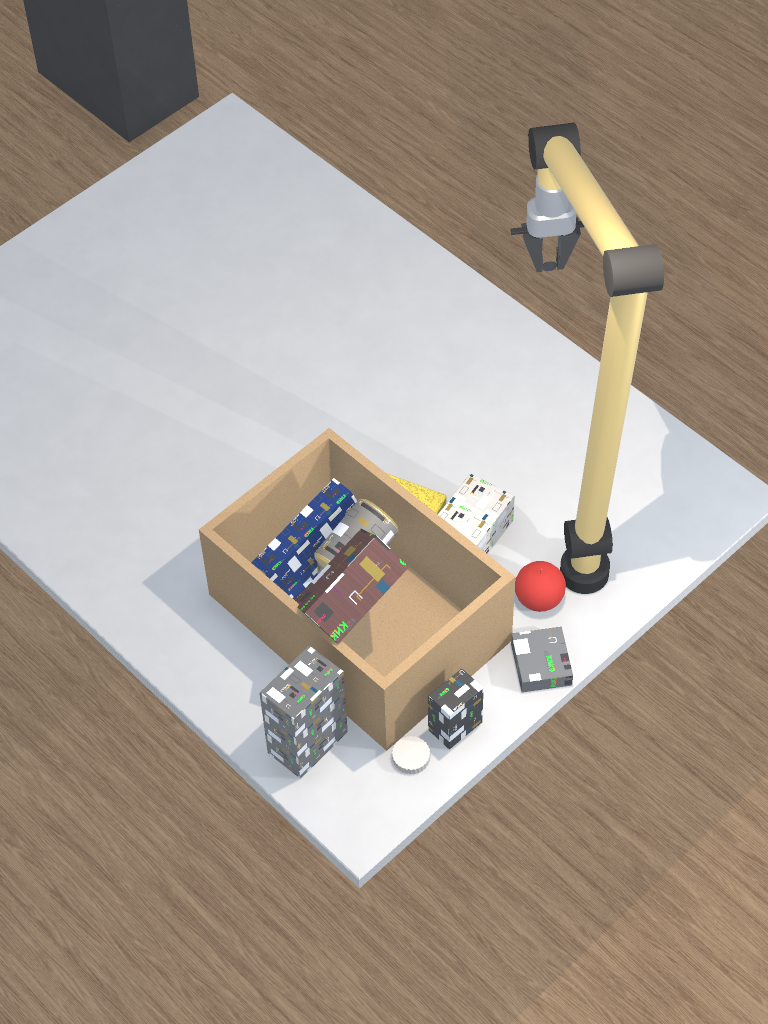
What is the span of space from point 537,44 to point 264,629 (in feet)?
8.25

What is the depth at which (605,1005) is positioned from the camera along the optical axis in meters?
3.61

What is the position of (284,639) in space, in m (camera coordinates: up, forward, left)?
(-0.184, 2.956, 0.144)

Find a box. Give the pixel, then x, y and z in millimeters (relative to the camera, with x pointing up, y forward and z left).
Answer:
[455,708], at (-273, 2846, -99)

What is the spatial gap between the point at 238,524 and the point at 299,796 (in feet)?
1.34

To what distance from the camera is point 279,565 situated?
293.0 centimetres

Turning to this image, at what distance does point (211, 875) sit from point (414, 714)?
39.38 inches

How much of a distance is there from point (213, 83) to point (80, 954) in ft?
7.44

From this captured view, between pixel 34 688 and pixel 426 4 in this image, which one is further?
pixel 426 4

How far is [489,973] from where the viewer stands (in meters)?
3.65

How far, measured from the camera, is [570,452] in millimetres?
3225

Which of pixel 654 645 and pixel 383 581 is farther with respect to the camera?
pixel 654 645

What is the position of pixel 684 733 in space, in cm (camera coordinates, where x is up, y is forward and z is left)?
(-42.4, 392.0, -57.5)

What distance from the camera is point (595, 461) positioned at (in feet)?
9.14

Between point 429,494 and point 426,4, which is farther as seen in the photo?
point 426,4

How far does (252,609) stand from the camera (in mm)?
2980

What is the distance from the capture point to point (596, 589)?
3.06 meters

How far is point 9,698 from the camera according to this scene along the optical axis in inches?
157.36
